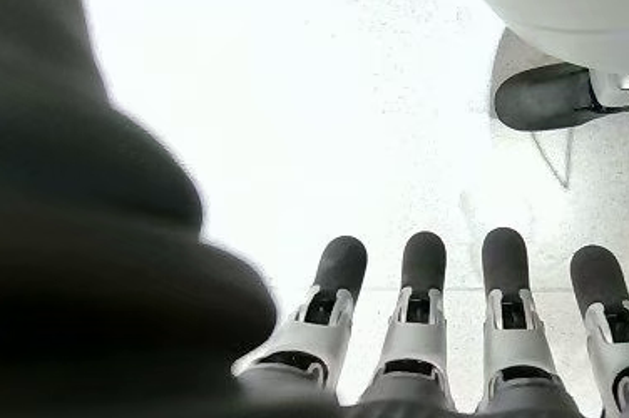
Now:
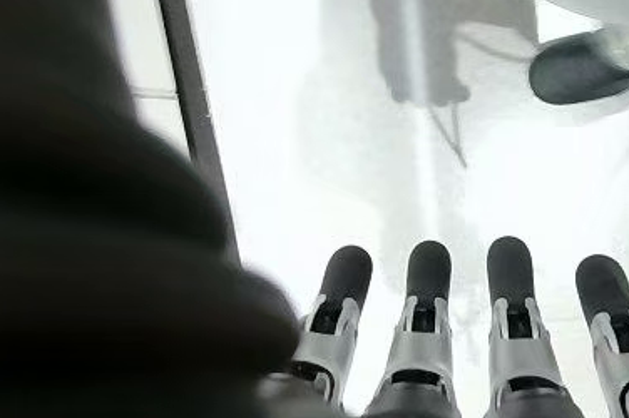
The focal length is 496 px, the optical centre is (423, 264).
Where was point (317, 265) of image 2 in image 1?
hidden
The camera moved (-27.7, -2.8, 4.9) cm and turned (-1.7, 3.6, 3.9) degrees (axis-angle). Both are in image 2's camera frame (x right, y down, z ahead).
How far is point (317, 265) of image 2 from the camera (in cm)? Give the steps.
Match in image 1: hidden, so can't triangulate
Depth by eye: about 57.4 cm
